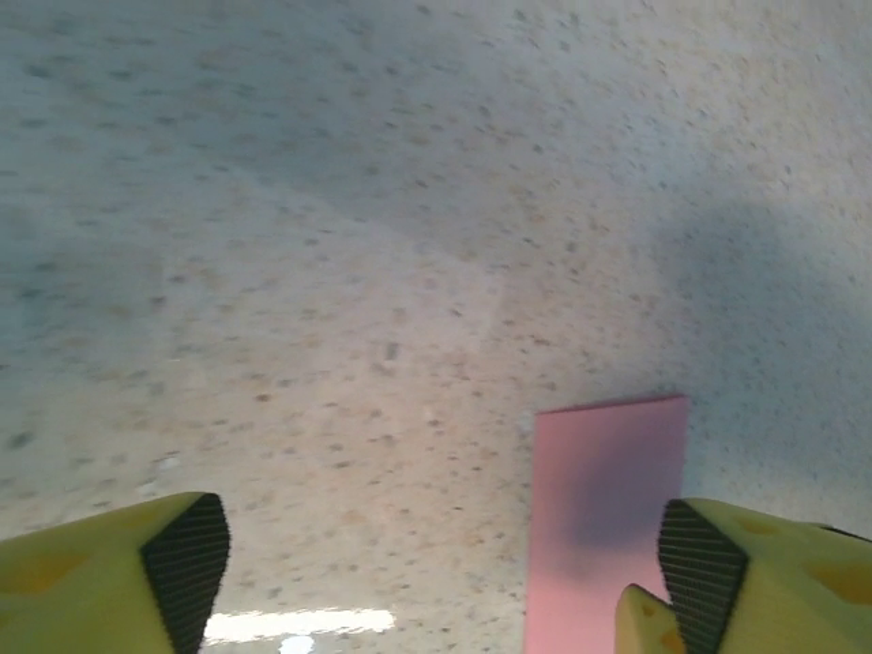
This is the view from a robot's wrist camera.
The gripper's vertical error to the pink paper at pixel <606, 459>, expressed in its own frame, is 81 mm down.
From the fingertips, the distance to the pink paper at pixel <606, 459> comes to 152 mm.
